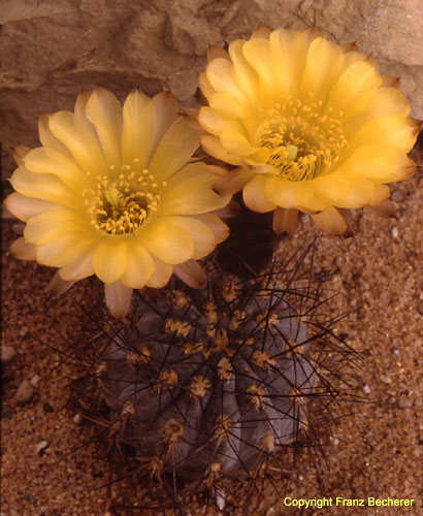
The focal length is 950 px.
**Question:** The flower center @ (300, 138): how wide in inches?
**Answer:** 0.9 in

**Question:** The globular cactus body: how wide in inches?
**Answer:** 2.3 in

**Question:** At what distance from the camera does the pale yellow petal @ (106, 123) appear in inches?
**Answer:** 9.9 in

